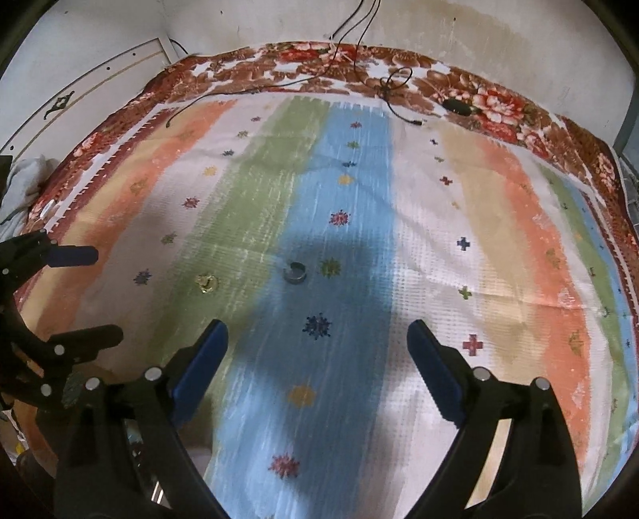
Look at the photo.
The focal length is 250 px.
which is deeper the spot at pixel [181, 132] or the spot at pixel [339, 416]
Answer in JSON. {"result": "spot at pixel [181, 132]"}
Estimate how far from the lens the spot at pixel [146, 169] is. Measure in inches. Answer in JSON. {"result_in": 12.9}
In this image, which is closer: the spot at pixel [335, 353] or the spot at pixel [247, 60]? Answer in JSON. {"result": "spot at pixel [335, 353]"}
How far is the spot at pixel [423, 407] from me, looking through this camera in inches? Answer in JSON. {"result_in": 6.0}
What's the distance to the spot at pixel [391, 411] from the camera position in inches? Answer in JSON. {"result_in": 6.0}
